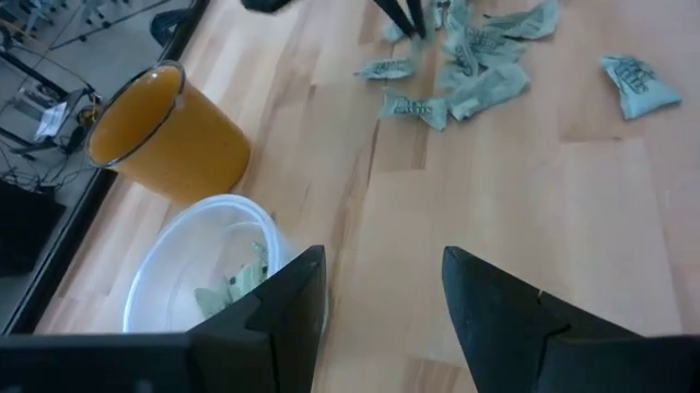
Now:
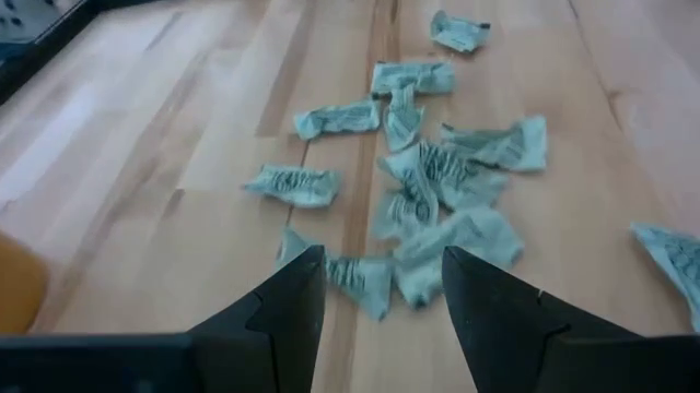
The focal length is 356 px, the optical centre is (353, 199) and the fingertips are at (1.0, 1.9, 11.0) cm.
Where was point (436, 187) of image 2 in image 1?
[477, 55]
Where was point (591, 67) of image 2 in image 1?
out of view
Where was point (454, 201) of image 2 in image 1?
[488, 62]
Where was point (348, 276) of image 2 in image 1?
[422, 108]
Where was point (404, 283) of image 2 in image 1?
[455, 110]
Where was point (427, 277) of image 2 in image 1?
[468, 105]
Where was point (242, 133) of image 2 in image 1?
[348, 44]
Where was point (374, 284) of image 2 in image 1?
[438, 111]
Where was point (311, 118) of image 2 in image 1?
[394, 27]
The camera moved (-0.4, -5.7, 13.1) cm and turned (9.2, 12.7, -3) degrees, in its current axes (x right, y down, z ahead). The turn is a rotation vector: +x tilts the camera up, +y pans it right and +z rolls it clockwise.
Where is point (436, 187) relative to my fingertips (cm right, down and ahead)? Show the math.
Match in image 1: (477, 55)
Lens distortion: small
With the camera's turn undone = (477, 55) rotated by (-9.2, -12.7, 3) degrees = (395, 127)
Shift in y = 127 − 187 = -60 px
Pixels from centre = 127 − 199 = -72 px
Depth = (focal length × move down − pixels from centre × move ahead) / shift = (356 × (-5.7) − (-72) × 13.1) / (-60) = (-2029.2 − (-943.2)) / (-60) = -1086 / (-60) = 18.1 cm
Right of the camera = (x − centre x) × depth / focal length = (436 − 353) × 18.1 / 356 = 4.2 cm
Down from the camera = (y − centre y) × depth / focal length = (187 − 199) × 18.1 / 356 = -0.6 cm
Offset = (right, down, depth) − fingertips = (4.2, -0.6, 18.1) − (1.0, 1.9, 11.0) = (3.2, -2.5, 7.1) cm
Would the fingertips close on that exact spot? no
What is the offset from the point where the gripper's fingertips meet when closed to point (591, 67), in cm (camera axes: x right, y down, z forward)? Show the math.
Match in image 1: out of view, so can't triangulate
Depth by eye ≈ 21.6 cm
Right of the camera ≈ 14.7 cm
Down from the camera ≈ -8.2 cm
Offset = (right, down, depth) − fingertips = (14.7, -8.2, 21.6) − (1.0, 1.9, 11.0) = (13.7, -10.1, 10.6) cm
Would the fingertips close on that exact spot? no
